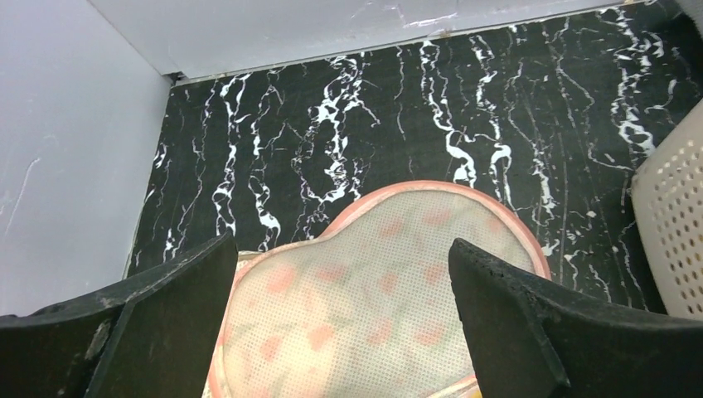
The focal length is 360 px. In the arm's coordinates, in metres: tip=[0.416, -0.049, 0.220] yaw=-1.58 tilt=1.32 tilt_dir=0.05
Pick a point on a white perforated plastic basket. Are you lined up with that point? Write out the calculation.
White perforated plastic basket: pixel (667, 180)
Going straight down, the gripper lands at: (387, 313)
Error right in the image ≈ 0.219 m
Error up in the image ≈ 0.083 m
Image right, in the arm's axes = (cos(yaw), sin(yaw)) = (cos(-1.58), sin(-1.58)) = (-0.009, -1.000)
Image up, in the arm's axes = (-sin(yaw), cos(yaw)) = (1.000, -0.009)
Move = error right × image right + error up × image up = 0.219 × (-0.009, -1.000) + 0.083 × (1.000, -0.009) = (0.081, -0.220) m
New position = tip + move = (0.416, -0.049) + (0.081, -0.220) = (0.497, -0.269) m
Distance to move = √(0.081² + (-0.220)²) = 0.234 m
Lined up (within 0.02 m)? 0.234 ≥ 0.02, so no
